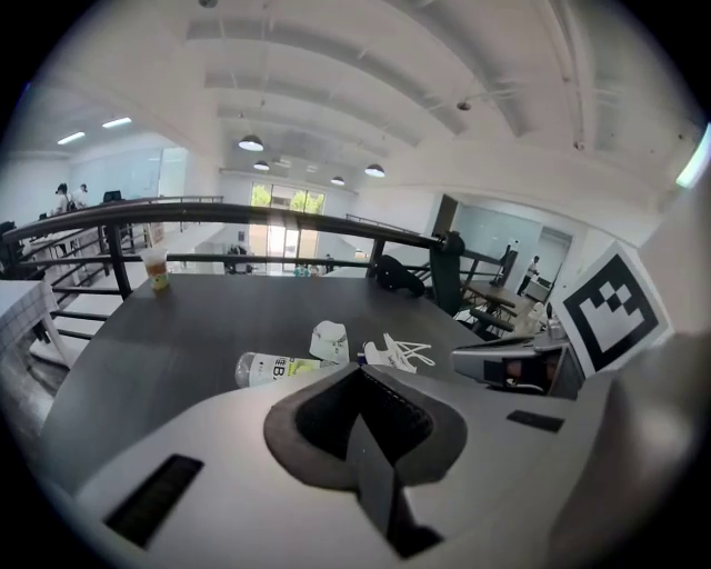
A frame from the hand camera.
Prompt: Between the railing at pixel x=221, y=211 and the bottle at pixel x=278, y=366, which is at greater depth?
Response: railing

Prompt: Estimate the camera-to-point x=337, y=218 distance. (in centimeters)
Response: 80.3

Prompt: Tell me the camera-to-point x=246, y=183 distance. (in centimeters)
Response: 506.5

